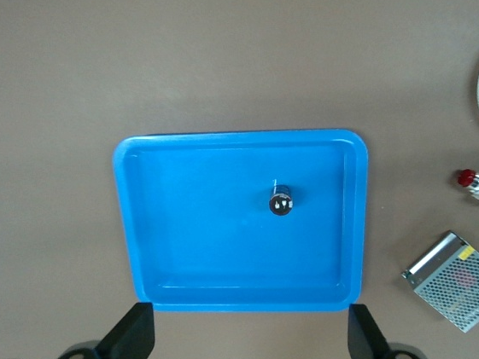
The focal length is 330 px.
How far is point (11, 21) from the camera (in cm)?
41.7
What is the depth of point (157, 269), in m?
0.507
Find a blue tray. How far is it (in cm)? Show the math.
Pixel: (211, 249)
Endpoints: (123, 220), (364, 220)
Span in the image = 364 - 123 = 241 px
Actual span: about 33.2 cm
Depth = focal length * actual span / span in the image = 330 * 33.2 / 241 = 45.5 cm
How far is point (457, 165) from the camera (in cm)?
45.2
